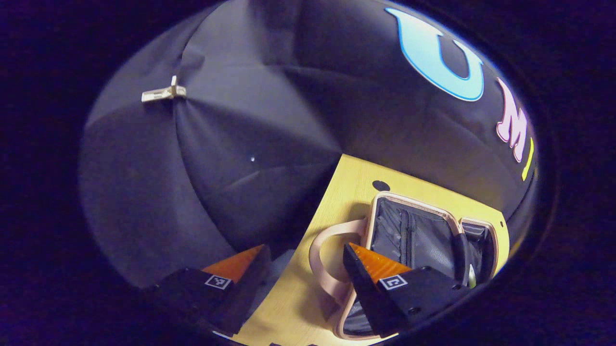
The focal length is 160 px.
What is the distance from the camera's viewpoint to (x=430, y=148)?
35.4 centimetres

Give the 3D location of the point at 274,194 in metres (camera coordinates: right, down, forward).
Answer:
(-0.112, 0.070, 0.507)

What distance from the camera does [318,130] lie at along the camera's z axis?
0.452 m

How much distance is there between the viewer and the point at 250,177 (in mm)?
439

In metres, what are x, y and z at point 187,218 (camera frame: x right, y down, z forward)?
(-0.284, 0.114, 0.270)

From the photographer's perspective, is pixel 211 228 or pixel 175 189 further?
pixel 211 228

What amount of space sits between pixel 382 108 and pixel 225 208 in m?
0.542

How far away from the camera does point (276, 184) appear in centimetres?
50.1

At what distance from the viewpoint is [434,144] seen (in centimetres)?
33.8

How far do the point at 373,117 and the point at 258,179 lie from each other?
1.308ft

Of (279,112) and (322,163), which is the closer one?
(279,112)

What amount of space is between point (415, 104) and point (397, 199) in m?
0.279

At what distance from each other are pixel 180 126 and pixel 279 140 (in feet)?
0.903

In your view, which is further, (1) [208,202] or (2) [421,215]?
(1) [208,202]

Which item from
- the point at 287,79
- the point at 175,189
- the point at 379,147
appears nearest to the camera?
the point at 175,189

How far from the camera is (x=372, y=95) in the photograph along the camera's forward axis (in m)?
0.316

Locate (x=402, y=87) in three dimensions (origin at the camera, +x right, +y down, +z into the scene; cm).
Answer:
(22.9, -24.6, 26.1)

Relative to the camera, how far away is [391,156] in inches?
17.86

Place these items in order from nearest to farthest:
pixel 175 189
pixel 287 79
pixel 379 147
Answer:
pixel 175 189, pixel 287 79, pixel 379 147

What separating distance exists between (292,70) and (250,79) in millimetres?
113

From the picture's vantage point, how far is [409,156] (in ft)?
1.371

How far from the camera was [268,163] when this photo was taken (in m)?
0.456

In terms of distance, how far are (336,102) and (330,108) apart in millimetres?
29
